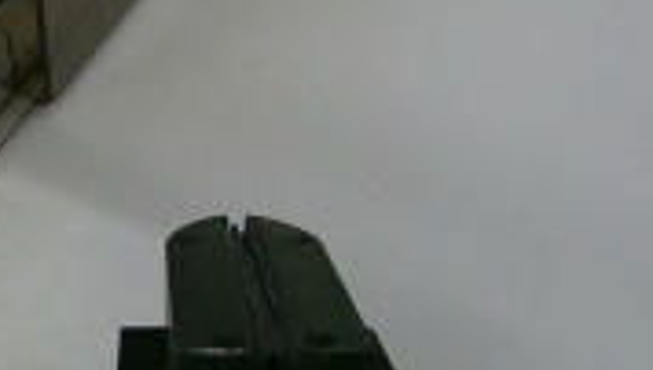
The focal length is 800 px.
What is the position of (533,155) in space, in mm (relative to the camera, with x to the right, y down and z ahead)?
(46, -6, 196)

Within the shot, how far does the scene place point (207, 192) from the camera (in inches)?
6.74

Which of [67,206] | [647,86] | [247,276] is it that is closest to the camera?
[247,276]

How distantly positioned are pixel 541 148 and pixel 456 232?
35 mm

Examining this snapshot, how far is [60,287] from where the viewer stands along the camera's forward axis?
150mm

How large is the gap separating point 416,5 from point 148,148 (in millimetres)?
86

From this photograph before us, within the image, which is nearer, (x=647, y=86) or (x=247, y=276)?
(x=247, y=276)

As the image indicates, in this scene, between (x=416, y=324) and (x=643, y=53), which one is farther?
(x=643, y=53)

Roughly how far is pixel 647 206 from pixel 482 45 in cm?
5.6

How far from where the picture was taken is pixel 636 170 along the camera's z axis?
0.200 metres

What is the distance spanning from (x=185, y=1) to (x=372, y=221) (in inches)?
3.06

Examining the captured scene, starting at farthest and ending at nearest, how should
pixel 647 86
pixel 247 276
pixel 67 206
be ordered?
1. pixel 647 86
2. pixel 67 206
3. pixel 247 276

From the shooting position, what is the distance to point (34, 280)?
149 millimetres

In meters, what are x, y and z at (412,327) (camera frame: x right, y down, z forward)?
(0.016, 0.028, 0.162)

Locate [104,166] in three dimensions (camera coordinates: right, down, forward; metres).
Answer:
(-0.048, -0.004, 0.169)

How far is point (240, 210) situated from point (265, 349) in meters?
0.091

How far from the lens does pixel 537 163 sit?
196 mm

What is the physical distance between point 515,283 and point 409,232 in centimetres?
2.4

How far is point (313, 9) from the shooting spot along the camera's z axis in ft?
0.699

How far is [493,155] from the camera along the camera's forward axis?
194 millimetres

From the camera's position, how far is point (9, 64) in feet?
0.550

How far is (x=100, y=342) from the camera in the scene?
14.5 cm
